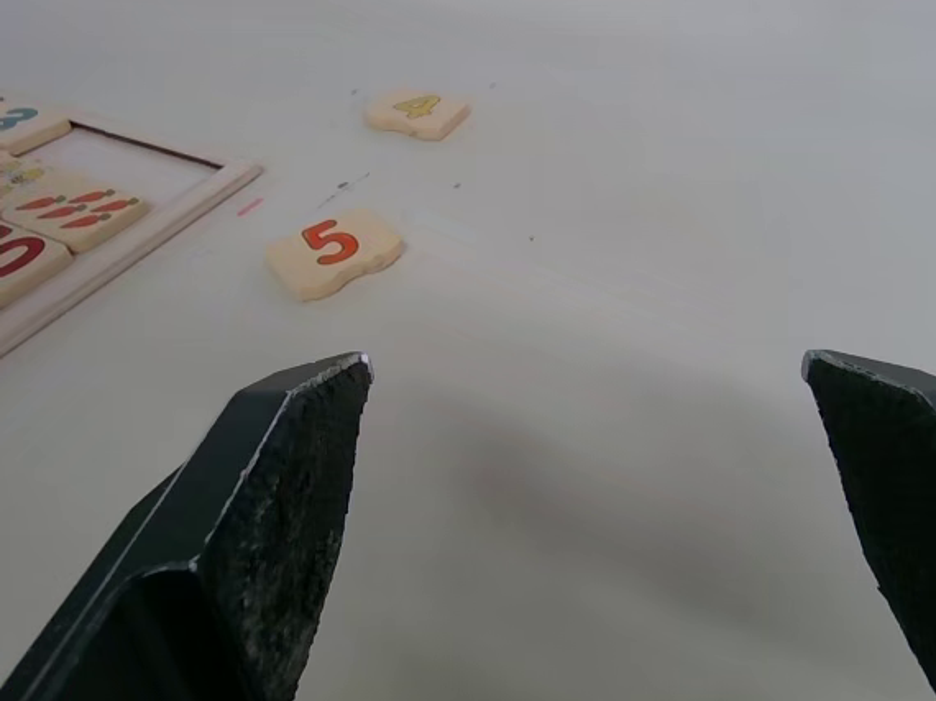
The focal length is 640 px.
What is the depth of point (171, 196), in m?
0.211
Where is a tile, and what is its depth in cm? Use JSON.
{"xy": [352, 245], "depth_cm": 19.3}
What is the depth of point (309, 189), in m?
0.217
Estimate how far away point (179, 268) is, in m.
0.187
